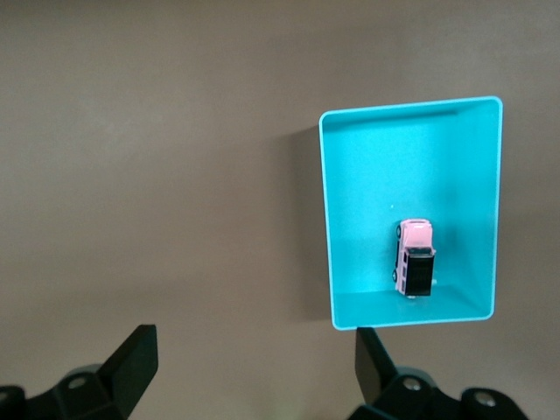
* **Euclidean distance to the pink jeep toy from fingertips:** 445 mm
